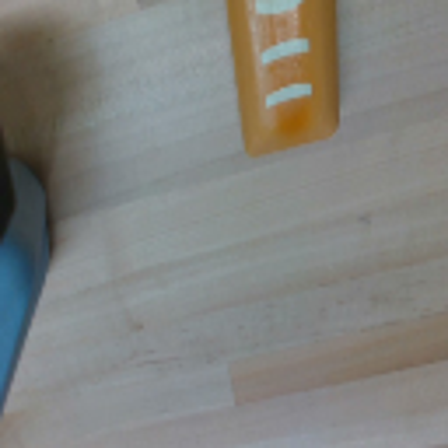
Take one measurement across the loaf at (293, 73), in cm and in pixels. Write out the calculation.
True size: about 4.5 cm
Edge pixels: (237, 79), (338, 70)
Size in the image = sqrt((338 - 237)^2 + (79 - 70)^2) = 101 px
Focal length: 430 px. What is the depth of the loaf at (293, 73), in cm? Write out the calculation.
Depth = focal length * true size / size in the image = 430 * 4.5 / 101 = 19.2 cm
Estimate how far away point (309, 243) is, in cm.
25.9
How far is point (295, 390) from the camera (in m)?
0.313
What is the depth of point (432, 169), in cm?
23.9
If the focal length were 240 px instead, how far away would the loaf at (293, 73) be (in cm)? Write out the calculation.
Depth = focal length * true size / size in the image = 240 * 4.5 / 101 = 10.7 cm
